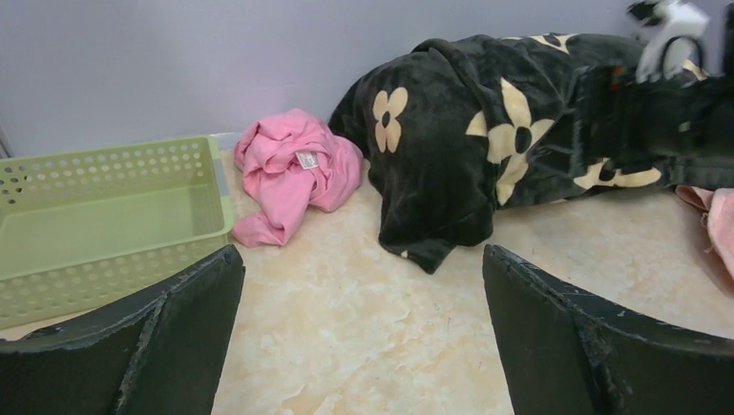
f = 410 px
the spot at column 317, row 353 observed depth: 43.6 centimetres
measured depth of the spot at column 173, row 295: 9.7 centimetres
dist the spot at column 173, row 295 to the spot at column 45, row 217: 59.2 centimetres
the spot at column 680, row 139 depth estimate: 33.8 centimetres
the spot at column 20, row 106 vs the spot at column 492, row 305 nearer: the spot at column 492, row 305
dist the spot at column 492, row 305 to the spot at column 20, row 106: 73.6 centimetres
